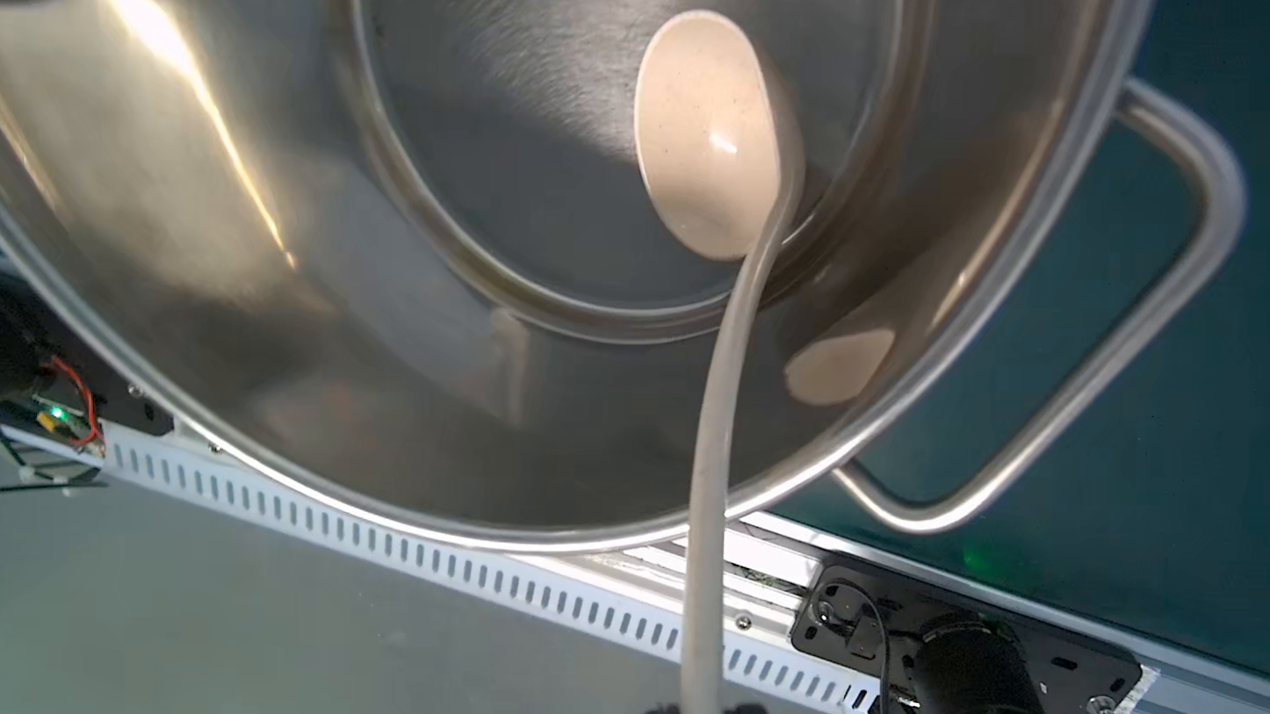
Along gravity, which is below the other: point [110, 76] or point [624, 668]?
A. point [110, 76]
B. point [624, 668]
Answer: B.
